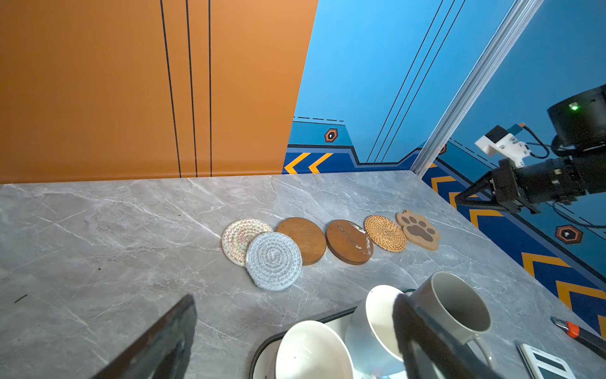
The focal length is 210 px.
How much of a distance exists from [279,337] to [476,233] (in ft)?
2.141

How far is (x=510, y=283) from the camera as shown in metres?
0.507

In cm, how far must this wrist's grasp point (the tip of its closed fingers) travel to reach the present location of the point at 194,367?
27.1

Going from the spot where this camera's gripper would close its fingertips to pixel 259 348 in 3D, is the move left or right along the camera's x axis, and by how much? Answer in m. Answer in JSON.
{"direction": "left", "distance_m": 0.047}

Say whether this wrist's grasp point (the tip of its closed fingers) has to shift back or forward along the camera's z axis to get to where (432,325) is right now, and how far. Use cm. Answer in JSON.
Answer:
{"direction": "back", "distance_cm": 2.2}

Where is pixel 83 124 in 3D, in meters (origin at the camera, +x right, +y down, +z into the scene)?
(-0.406, -0.110, 0.405)

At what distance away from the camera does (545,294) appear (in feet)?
1.669

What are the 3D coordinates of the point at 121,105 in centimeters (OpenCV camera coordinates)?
(-33.5, -14.5, 40.9)

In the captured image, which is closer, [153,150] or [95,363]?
[95,363]

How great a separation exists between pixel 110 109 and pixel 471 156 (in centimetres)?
100.4

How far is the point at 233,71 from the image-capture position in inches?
17.42

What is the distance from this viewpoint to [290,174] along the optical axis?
62.9 centimetres

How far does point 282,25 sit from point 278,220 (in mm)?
379

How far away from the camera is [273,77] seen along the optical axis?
1.571ft

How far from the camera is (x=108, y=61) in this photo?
14.37 inches

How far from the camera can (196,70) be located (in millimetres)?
418

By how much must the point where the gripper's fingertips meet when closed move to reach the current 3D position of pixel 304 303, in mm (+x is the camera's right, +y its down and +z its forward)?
(16, 137, 268)

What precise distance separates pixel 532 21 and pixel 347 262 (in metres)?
0.791

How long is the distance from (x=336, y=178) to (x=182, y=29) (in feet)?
1.654

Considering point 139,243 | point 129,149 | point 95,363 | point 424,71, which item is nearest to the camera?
point 95,363

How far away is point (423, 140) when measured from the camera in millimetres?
809

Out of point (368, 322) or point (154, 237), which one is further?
point (154, 237)

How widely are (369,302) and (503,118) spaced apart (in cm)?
72.2

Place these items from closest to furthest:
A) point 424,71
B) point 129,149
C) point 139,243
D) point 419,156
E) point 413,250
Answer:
point 139,243, point 129,149, point 413,250, point 424,71, point 419,156

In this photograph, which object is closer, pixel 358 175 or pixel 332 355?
pixel 332 355

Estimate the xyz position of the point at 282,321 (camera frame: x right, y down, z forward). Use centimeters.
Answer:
(-2.1, 19.8, 33.2)

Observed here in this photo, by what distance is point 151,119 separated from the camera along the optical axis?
442 millimetres
